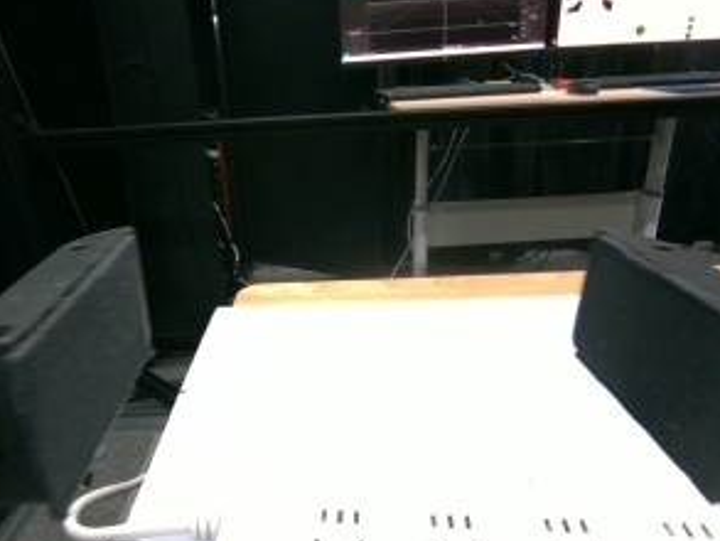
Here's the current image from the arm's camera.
**Of point (337, 355) and point (394, 173), is the latter farther from the camera?**
Yes

**More than 30 centimetres between the camera and point (379, 343)?**
Yes

**Estimate the distance that separates point (337, 355) and point (379, 343). A rough figure will do. Say it as you would aloud.**
Three centimetres

**whats closer to the camera point (200, 313) or point (559, 534)**
Point (559, 534)

**Do you think point (630, 448) or point (436, 286) is closer to the camera?**
Point (630, 448)

